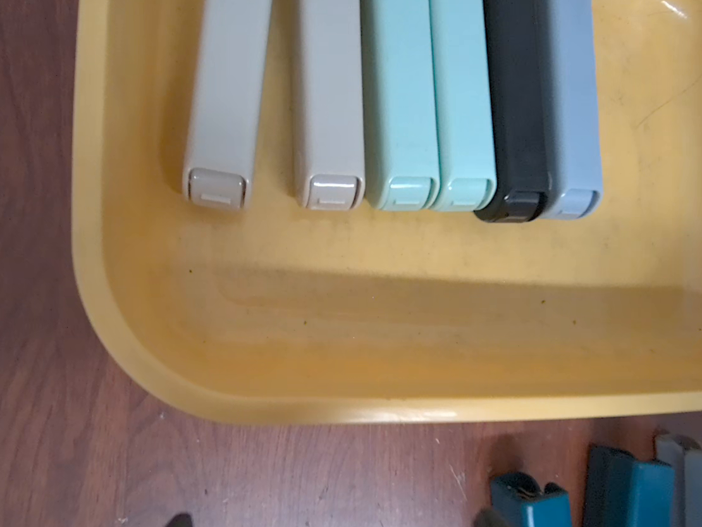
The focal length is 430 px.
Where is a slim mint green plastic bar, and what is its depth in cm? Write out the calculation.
Pixel: (396, 23)
Endpoints: (362, 52), (431, 50)
Size in pixels = sqrt((431 - 362)**2 + (52 - 50)**2) = 69 px
Actual size ~ 3.1 cm
Depth = focal length * actual size / size in pixels = 430 * 3.1 / 69 = 19.3 cm
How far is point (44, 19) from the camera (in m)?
0.18
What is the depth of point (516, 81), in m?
0.20
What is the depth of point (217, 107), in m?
0.17
